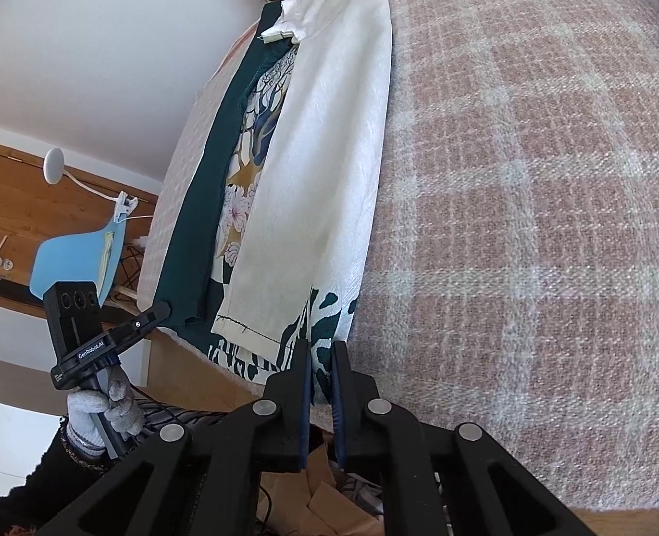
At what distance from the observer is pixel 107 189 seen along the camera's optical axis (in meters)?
1.357

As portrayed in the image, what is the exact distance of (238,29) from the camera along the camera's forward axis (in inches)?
21.97

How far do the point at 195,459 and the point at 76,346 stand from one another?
277mm

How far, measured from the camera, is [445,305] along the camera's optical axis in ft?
0.346

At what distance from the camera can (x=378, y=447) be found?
66 mm

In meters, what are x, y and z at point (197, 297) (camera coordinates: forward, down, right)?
(0.237, 0.025, -0.113)

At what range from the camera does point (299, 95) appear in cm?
19.1

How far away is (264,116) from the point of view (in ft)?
0.810

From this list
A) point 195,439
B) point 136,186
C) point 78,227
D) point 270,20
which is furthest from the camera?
point 136,186

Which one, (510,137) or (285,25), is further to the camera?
(285,25)

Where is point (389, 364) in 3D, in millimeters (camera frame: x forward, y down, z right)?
(116, 39, 25)

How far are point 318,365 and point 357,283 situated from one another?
0.130 ft

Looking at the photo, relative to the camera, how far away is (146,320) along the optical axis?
242 mm

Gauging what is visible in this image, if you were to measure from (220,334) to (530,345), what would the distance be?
0.180 meters

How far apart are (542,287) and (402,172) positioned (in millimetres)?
81

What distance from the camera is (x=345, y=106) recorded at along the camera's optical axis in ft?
0.526

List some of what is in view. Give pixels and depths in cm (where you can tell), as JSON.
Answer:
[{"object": "wooden board", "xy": [1, 206]}, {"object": "blue chair", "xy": [78, 259], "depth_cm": 86.7}]

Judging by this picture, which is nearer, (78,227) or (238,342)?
(238,342)
